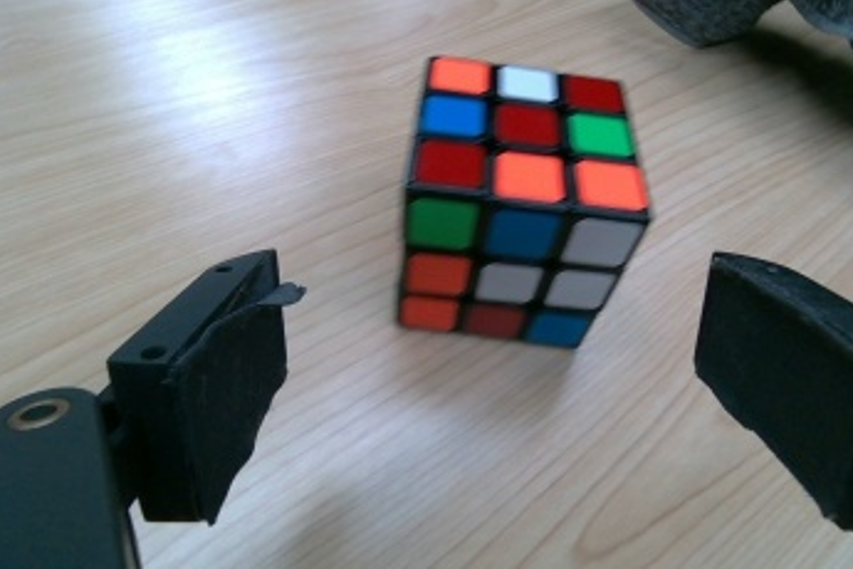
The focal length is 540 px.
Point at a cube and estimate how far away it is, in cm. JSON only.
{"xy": [520, 199], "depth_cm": 11.8}
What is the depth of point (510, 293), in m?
0.142
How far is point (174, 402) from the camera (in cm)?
6.7
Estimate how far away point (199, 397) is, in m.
0.071
